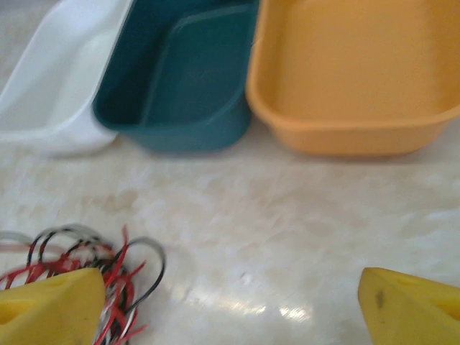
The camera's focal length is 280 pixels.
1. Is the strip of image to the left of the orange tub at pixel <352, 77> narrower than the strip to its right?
no
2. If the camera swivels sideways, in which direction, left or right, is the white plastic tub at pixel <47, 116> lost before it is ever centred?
right
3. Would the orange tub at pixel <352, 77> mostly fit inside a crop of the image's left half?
no
